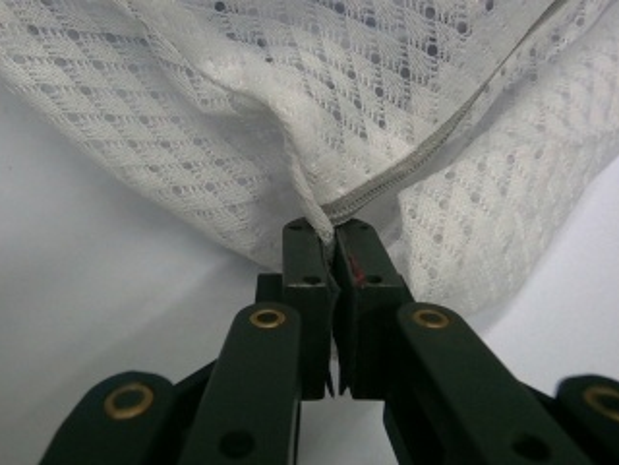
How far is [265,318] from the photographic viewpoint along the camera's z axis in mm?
68

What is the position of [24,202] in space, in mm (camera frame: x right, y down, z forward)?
(-76, -8, 107)

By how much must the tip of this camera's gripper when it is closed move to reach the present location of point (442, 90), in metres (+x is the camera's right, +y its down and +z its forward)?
(0.037, -0.050, 0.014)

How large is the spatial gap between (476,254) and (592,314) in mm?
53

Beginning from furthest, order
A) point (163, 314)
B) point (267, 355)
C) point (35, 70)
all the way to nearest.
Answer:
point (163, 314), point (35, 70), point (267, 355)

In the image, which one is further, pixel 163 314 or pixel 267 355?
pixel 163 314

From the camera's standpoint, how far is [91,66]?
0.279 feet

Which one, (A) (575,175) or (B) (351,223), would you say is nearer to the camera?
(B) (351,223)

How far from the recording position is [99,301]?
103 mm

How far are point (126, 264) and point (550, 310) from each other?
120 millimetres

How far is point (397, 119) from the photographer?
0.124m

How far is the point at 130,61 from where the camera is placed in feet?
0.291

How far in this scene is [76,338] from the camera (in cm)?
10.0

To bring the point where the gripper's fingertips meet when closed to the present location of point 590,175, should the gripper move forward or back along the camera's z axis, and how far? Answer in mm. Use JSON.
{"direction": "forward", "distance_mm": 22}

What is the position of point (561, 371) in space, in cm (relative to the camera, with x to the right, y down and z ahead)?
(7.0, 3.9, 12.1)

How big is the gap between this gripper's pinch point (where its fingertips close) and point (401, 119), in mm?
48

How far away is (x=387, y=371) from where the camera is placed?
0.244ft

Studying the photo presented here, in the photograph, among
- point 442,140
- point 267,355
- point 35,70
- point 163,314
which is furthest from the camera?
point 442,140

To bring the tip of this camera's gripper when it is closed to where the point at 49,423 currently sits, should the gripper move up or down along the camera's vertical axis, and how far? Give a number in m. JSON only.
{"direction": "down", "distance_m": 0.037}

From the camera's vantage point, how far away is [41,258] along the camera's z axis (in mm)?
104

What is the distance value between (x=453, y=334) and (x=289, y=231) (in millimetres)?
41

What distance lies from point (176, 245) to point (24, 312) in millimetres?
40

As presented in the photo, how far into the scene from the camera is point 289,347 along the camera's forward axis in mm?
61

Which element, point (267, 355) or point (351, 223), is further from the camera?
point (351, 223)

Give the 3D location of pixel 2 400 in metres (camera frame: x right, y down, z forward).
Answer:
(-0.072, 0.039, 0.093)

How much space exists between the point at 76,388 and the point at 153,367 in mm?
18
